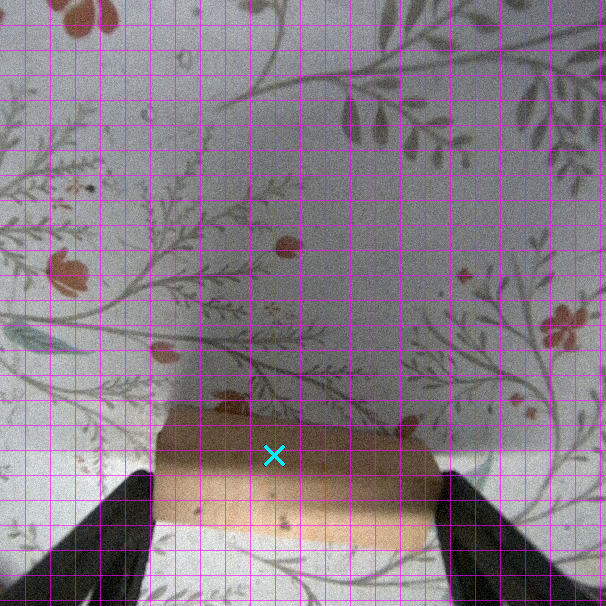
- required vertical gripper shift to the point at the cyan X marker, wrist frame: 1.2 cm up
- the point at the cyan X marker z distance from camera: 8.9 cm
